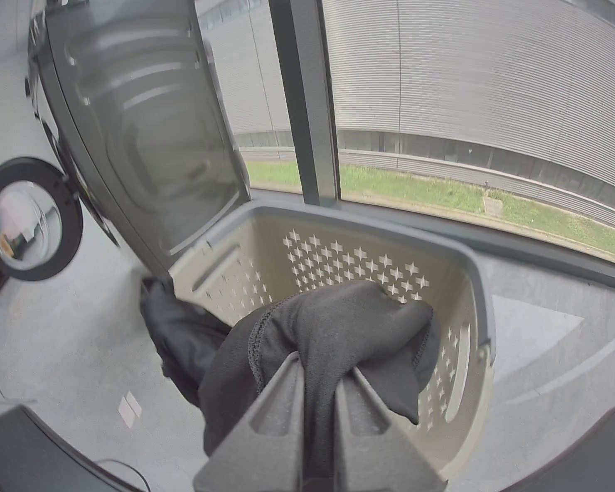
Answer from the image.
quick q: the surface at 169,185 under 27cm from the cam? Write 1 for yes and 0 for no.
0
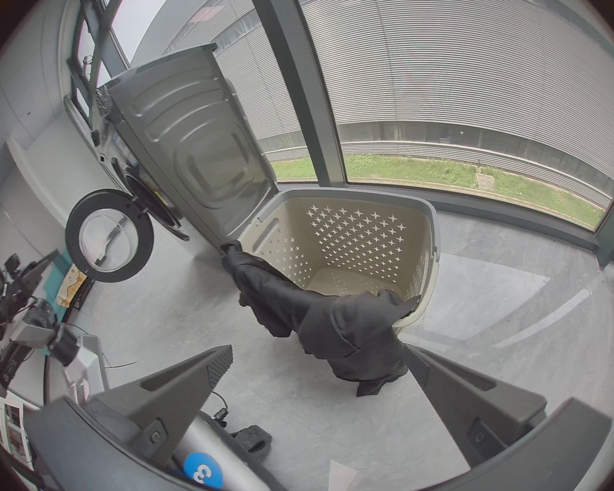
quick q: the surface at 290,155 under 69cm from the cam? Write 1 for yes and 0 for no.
0
